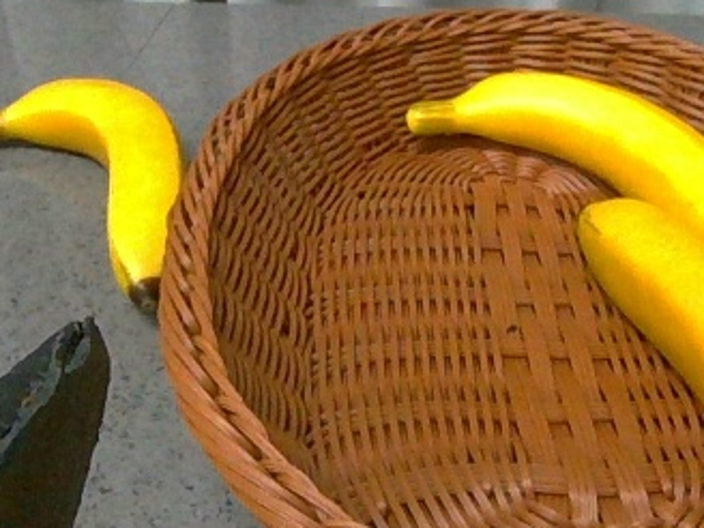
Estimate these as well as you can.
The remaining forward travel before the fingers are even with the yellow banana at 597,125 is 264 millimeters.
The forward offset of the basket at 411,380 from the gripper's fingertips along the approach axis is 137 millimeters.
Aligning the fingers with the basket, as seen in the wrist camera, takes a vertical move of 147 millimeters down.
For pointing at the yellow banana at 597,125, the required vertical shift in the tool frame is down.
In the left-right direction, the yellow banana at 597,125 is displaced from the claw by 99 millimeters right.
